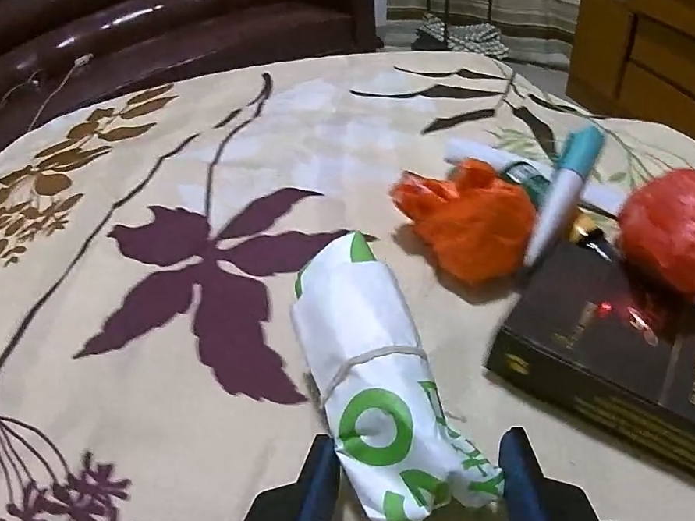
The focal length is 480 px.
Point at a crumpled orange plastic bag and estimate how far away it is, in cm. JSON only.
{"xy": [473, 226], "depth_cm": 16.7}
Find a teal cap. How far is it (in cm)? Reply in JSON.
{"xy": [580, 151], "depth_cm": 17.6}
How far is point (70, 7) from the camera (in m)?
1.172
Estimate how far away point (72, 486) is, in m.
0.120
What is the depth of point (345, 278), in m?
0.132
